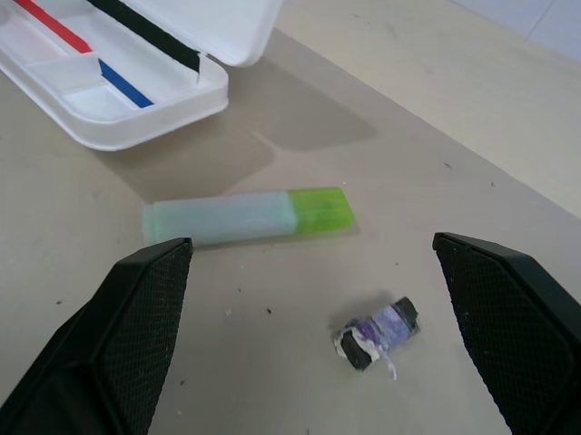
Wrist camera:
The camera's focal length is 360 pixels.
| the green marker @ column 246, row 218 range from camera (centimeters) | 18.0 |
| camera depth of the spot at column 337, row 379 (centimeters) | 15.1 |
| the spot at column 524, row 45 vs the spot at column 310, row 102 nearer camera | spot at column 310, row 102 |
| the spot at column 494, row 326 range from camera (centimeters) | 7.4 |
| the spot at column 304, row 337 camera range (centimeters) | 16.0 |
